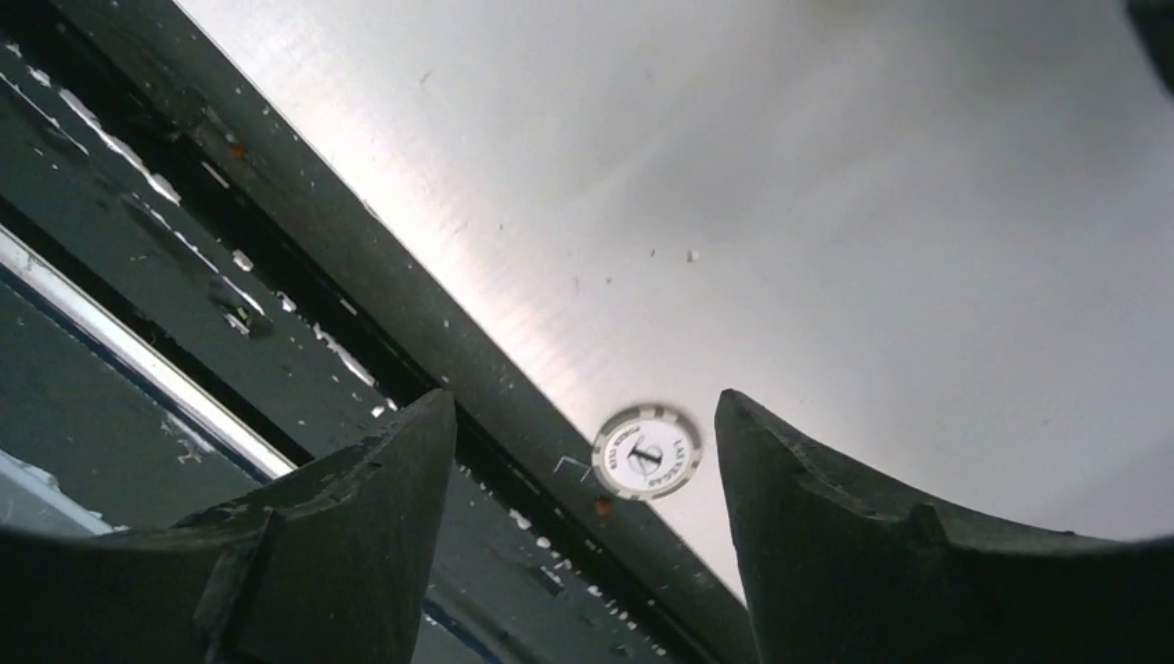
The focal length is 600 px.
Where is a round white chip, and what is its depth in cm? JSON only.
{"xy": [645, 455], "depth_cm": 22.3}
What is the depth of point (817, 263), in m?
0.20
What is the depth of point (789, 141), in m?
0.18
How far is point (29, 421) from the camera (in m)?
0.20
